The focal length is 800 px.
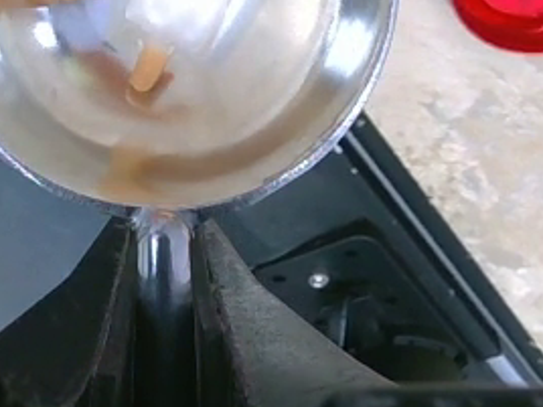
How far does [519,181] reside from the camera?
368 mm

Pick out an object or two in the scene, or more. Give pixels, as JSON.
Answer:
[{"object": "metal scoop", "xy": [179, 67]}]

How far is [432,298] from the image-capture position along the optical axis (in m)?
0.43

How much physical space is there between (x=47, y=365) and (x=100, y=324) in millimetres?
13

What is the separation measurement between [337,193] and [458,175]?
2.13 inches

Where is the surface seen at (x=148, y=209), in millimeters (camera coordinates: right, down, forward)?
(-18, 1, 117)

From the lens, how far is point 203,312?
0.324 ft

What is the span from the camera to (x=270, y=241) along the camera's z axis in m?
0.40

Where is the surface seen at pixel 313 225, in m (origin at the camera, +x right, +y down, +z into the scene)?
(0.019, 0.010, 0.393)

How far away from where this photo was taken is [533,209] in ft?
1.25

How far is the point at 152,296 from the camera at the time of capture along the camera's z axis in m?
0.10

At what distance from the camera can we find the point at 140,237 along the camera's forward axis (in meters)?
0.12

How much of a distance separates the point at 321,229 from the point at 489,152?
87 millimetres

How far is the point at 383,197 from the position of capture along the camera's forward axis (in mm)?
380

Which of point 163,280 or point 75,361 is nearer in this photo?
point 75,361

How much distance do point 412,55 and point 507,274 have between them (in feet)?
0.48
